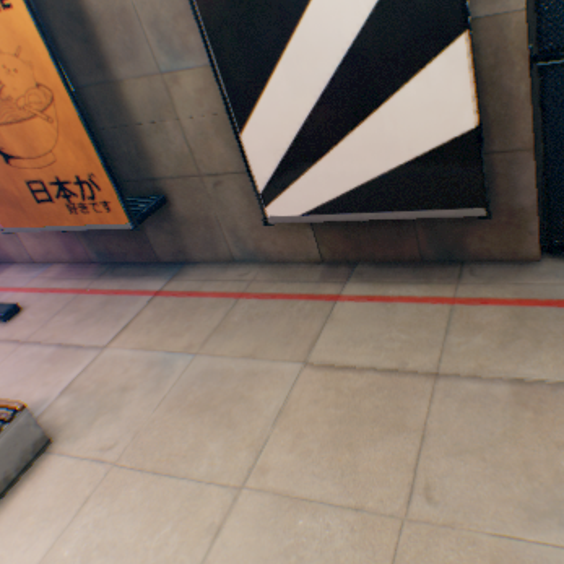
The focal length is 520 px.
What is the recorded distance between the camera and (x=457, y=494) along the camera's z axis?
4.22 meters

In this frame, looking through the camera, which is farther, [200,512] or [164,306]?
[164,306]

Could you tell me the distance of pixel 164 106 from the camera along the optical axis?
7.08 metres

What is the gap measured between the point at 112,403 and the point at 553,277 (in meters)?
5.33

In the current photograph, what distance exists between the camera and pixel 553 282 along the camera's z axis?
5.77m

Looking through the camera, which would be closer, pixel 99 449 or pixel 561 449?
pixel 561 449

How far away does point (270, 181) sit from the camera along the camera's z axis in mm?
6029

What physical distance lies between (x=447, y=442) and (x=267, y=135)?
11.8 ft

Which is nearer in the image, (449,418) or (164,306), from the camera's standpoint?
(449,418)

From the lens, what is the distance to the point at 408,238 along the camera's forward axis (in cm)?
674

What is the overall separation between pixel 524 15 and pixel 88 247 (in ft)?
25.8

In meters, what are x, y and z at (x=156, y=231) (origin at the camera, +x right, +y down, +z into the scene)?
(-1.96, -0.86, 8.67)

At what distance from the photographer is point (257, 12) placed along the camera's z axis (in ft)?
15.9

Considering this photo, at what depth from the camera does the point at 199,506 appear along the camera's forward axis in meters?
4.96

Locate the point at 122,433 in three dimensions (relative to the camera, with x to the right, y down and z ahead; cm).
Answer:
(-164, 155, 603)

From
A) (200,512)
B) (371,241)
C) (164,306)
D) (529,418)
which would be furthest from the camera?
(164,306)

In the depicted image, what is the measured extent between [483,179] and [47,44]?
522 centimetres

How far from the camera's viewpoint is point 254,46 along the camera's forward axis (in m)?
5.08

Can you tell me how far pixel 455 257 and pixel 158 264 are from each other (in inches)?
195

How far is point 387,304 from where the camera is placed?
638 cm

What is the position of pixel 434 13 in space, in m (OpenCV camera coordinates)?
(1.33, -2.35, 4.17)

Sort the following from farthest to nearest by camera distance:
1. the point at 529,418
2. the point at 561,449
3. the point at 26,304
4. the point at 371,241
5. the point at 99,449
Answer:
the point at 26,304, the point at 371,241, the point at 99,449, the point at 529,418, the point at 561,449

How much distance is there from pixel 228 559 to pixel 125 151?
5.66 meters
